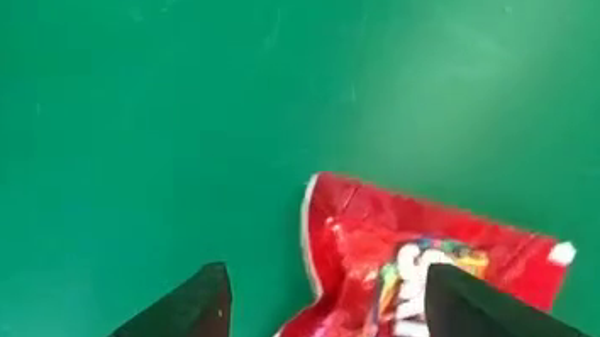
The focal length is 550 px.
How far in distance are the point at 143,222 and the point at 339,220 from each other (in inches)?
2.14

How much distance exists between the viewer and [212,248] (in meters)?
0.151

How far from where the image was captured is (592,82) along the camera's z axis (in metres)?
0.161

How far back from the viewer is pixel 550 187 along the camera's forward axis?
0.520ft

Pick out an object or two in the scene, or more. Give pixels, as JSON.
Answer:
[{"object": "red packet", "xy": [417, 312]}]

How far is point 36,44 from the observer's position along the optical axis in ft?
0.498

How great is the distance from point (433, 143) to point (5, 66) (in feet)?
0.397

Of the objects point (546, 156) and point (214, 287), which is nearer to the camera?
point (214, 287)

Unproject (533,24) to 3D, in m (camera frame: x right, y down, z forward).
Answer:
(0.067, -0.041, 0.161)

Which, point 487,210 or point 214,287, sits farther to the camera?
point 487,210

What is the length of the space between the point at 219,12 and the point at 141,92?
3.1cm

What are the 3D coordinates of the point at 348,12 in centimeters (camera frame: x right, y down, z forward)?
(1.4, -4.4, 15.8)

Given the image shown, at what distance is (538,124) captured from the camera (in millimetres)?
159

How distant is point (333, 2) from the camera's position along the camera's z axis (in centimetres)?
15.8

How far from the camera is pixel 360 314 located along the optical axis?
136 mm

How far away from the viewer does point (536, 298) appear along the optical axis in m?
0.142

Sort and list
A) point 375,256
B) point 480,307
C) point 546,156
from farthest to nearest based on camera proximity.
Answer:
point 546,156, point 375,256, point 480,307

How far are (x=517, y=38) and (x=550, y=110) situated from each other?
0.023 m
